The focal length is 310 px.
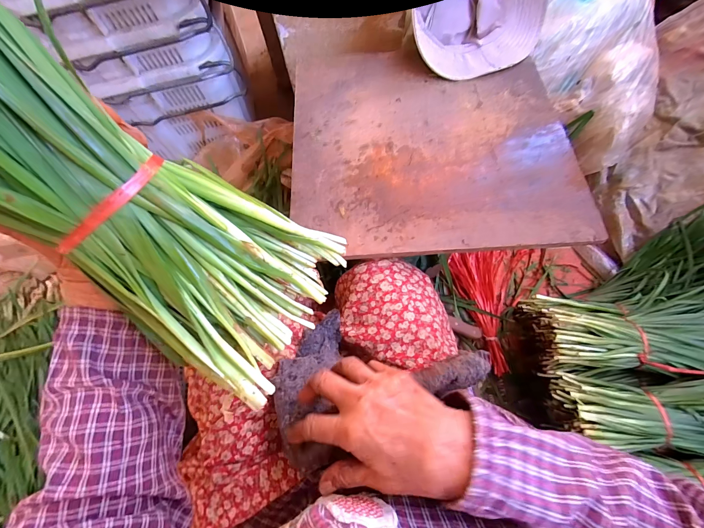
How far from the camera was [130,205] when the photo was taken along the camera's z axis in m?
0.18

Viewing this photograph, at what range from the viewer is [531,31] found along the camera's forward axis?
640 millimetres

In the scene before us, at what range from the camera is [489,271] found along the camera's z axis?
80.1 centimetres

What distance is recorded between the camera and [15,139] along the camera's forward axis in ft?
0.48

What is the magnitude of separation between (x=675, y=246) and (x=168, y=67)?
1270mm

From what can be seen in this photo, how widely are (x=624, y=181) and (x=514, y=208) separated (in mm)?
630

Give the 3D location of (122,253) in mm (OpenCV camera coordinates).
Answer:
(-131, -6, 177)

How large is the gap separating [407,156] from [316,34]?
1.312 feet

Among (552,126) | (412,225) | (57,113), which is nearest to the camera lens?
(57,113)

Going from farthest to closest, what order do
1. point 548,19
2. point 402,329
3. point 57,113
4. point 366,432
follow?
point 548,19
point 402,329
point 366,432
point 57,113

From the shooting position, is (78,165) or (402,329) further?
(402,329)

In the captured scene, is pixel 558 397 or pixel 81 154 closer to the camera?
pixel 81 154

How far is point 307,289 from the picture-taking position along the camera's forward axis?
236mm

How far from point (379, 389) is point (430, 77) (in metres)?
0.58

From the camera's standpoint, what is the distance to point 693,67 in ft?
2.70

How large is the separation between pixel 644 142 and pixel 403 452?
1.06 meters

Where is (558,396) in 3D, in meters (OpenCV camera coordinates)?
(0.352, 0.226, 0.533)

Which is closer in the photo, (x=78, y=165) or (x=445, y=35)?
(x=78, y=165)

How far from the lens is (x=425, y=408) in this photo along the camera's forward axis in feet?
0.73

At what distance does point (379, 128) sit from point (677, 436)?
673 mm

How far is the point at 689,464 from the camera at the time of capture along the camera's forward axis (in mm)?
468

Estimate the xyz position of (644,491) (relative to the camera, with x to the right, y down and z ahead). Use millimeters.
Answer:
(203, 158, 216)

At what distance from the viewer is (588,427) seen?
48.0 centimetres
